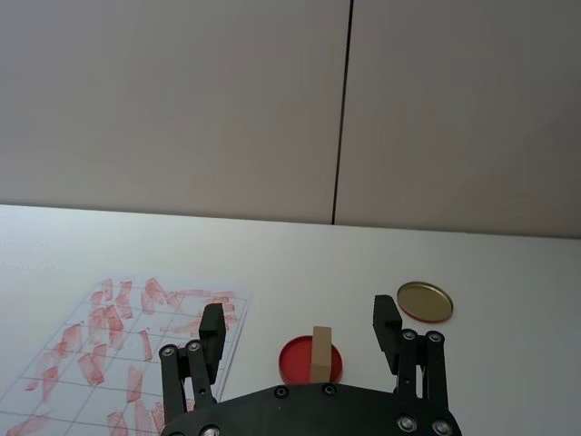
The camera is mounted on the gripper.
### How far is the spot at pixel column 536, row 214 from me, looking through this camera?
56.5 cm

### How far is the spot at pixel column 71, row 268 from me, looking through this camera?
48.9 cm

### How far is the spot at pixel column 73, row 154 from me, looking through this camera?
55.8 cm

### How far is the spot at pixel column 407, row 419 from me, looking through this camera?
10.3 cm

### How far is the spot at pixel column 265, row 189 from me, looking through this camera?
56.7 cm

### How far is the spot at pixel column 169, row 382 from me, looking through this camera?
13.8 cm

